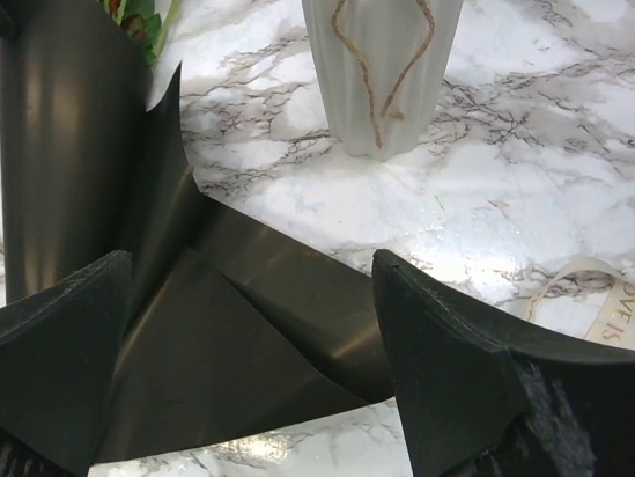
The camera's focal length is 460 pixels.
Input: If the gripper must move away from the marble at (515, 186), should it shift right or left in this view? Answer in JSON.
Output: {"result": "left"}
Input: A hand sweeping in sideways from the right side of the frame would come level with which one first, the vase at (399, 10) or the marble at (515, 186)? Answer in JSON.
Output: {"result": "the marble"}
Input: If a left-to-right scan line sweeps across the photo, does it pass the gripper before or after the vase at (399, 10)? Answer in JSON.
Output: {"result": "before"}
